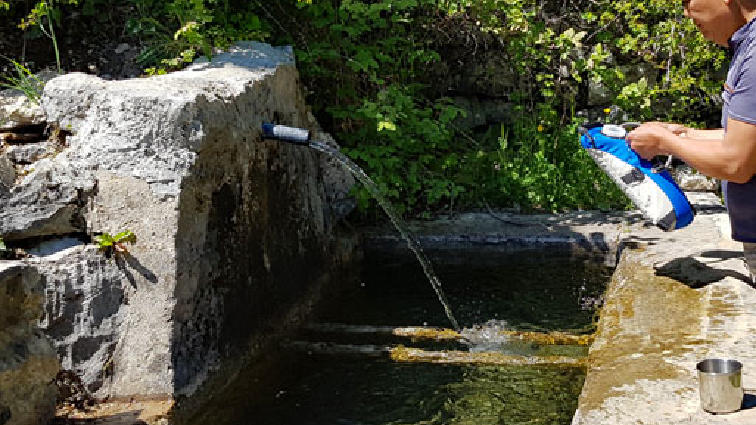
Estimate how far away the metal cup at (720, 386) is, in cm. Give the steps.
Edges: (720, 357), (720, 414)
Real span ≈ 16.8 cm
Apparent span = 414 − 357 = 57 px
Focal length ≈ 920 px
Distance from the camera = focal length × real span / apparent span = 920 × 16.8 / 57 = 271.2 cm
